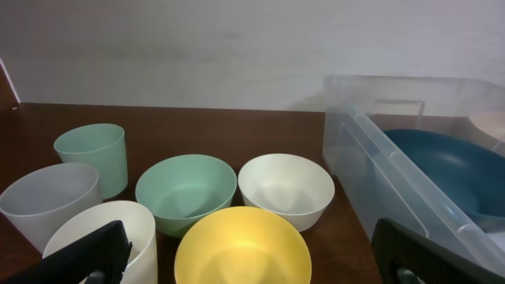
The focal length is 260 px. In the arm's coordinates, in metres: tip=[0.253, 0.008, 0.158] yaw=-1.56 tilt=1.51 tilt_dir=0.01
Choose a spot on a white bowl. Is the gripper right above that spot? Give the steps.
White bowl: pixel (286, 185)
Where the gripper would land: below the image
Error right in the image ≈ 0.057 m
Error up in the image ≈ 0.231 m
Image right, in the arm's axes = (cos(yaw), sin(yaw)) = (cos(-1.56), sin(-1.56)) = (0.011, -1.000)
Image up, in the arm's axes = (-sin(yaw), cos(yaw)) = (1.000, 0.011)
Move = error right * image right + error up * image up = 0.057 * (0.011, -1.000) + 0.231 * (1.000, 0.011) = (0.232, -0.054) m
Target = tip + move = (0.253, 0.008) + (0.232, -0.054) = (0.485, -0.046) m
Length of the move = sqrt(0.232^2 + (-0.054)^2) = 0.238 m
Lined up (within 0.02 m)? 0.238 >= 0.02, so no
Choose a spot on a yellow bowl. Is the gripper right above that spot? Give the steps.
Yellow bowl: pixel (242, 248)
Where the gripper would land: below the image
Error right in the image ≈ -0.005 m
Error up in the image ≈ 0.122 m
Image right, in the arm's axes = (cos(yaw), sin(yaw)) = (cos(-1.56), sin(-1.56)) = (0.011, -1.000)
Image up, in the arm's axes = (-sin(yaw), cos(yaw)) = (1.000, 0.011)
Move = error right * image right + error up * image up = -0.005 * (0.011, -1.000) + 0.122 * (1.000, 0.011) = (0.122, 0.006) m
Target = tip + move = (0.253, 0.008) + (0.122, 0.006) = (0.375, 0.014) m
Length of the move = sqrt(0.122^2 + 0.006^2) = 0.122 m
Lined up (within 0.02 m)? 0.122 >= 0.02, so no
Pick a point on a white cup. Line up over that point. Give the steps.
White cup: pixel (55, 192)
Where the gripper would land: below the image
Error right in the image ≈ -0.209 m
Error up in the image ≈ 0.144 m
Image right, in the arm's axes = (cos(yaw), sin(yaw)) = (cos(-1.56), sin(-1.56)) = (0.011, -1.000)
Image up, in the arm's axes = (-sin(yaw), cos(yaw)) = (1.000, 0.011)
Move = error right * image right + error up * image up = -0.209 * (0.011, -1.000) + 0.144 * (1.000, 0.011) = (0.142, 0.211) m
Target = tip + move = (0.253, 0.008) + (0.142, 0.211) = (0.395, 0.219) m
Length of the move = sqrt(0.142^2 + 0.211^2) = 0.254 m
Lined up before moving (within 0.02 m)? 0.254 >= 0.02, so no
